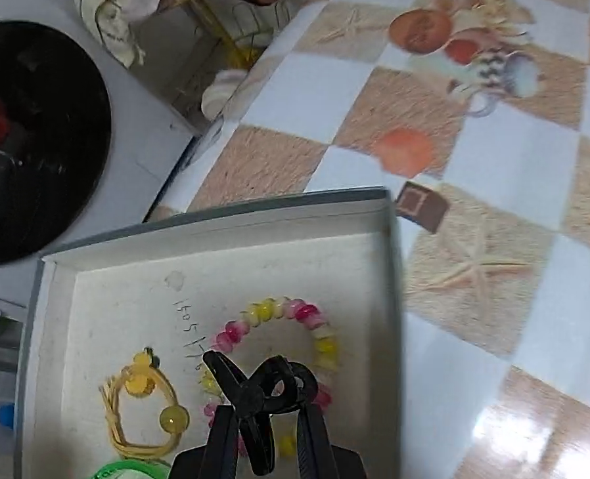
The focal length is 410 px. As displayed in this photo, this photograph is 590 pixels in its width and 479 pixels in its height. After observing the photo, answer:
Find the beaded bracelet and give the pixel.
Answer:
(276,310)

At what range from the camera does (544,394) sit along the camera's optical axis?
0.452 feet

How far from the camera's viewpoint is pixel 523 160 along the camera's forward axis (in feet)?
0.596

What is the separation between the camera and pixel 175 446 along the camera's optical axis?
0.174m

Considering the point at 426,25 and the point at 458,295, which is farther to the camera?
the point at 426,25

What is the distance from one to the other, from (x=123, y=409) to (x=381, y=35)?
11.09 inches

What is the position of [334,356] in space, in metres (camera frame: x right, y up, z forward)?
(0.017, -0.049, 0.166)

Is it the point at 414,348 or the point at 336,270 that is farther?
the point at 336,270

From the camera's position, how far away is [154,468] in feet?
0.554

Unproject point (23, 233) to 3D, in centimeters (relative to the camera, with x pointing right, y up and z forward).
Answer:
(-56.1, 3.8, 71.1)

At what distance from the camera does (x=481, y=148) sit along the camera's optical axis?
0.192m

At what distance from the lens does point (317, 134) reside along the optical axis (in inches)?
8.93

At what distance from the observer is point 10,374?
0.744m

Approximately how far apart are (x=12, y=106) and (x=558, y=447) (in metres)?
0.867

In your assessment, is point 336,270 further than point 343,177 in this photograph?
No

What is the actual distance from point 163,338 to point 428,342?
0.133 meters

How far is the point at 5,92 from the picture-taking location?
0.579 metres

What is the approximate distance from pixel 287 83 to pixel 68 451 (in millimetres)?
273
